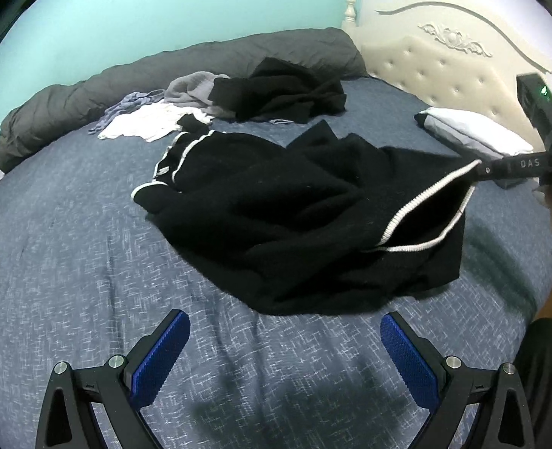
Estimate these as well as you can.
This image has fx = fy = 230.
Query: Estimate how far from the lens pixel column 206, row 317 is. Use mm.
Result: I'd estimate 207 mm.
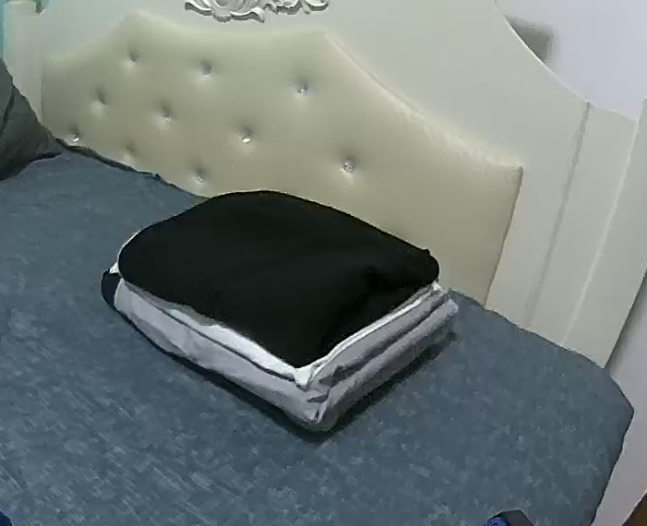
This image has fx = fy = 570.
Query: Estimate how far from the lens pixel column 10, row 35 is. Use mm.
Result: I'd estimate 1219 mm.
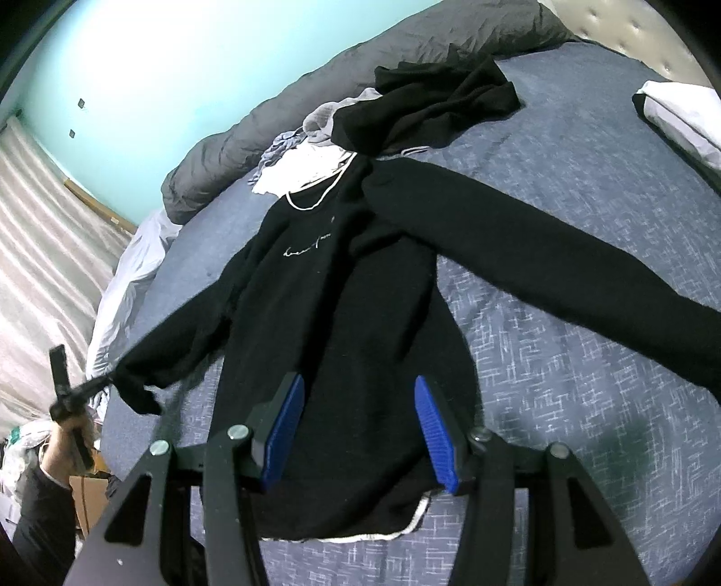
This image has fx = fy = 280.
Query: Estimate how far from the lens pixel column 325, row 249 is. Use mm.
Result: I'd estimate 343 mm.
